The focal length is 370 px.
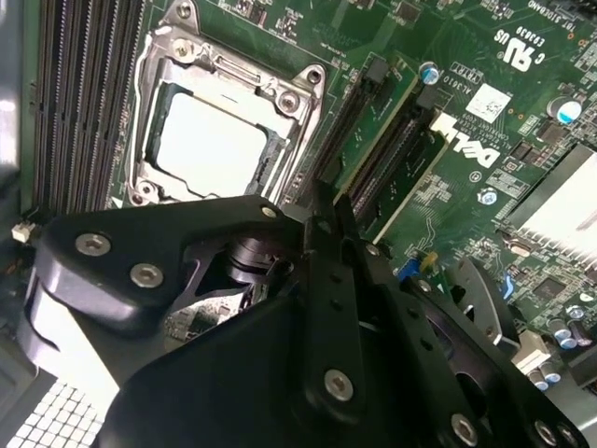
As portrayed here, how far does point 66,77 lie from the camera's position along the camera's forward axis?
0.160m

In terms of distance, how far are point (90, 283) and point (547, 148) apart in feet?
0.557

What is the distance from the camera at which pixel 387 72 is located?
138mm

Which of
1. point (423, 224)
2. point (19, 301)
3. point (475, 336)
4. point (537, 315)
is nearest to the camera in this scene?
point (475, 336)

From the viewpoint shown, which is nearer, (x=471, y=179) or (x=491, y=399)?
(x=491, y=399)

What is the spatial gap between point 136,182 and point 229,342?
0.442ft

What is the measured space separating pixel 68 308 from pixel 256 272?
0.179 feet

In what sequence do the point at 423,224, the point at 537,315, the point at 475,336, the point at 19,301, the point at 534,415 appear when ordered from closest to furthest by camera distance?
the point at 534,415, the point at 475,336, the point at 423,224, the point at 537,315, the point at 19,301

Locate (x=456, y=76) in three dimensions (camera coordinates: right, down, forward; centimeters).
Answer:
(6.2, -5.6, 14.2)

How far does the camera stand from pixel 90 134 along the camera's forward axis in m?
0.172

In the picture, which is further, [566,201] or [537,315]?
[537,315]

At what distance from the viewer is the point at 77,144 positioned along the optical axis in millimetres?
177

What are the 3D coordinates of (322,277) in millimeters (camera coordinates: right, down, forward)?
(6, 14, 94)

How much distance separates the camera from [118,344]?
0.226ft

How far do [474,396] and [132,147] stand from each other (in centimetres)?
16.6

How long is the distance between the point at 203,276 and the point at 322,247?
3.6 centimetres

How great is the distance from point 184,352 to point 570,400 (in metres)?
0.241

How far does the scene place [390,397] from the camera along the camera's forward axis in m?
0.075

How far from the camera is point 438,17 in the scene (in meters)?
0.133

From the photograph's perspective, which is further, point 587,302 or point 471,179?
point 587,302

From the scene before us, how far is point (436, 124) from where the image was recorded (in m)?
0.134

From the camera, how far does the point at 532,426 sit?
0.259 feet

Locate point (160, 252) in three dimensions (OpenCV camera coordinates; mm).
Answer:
(-30, 7, 80)
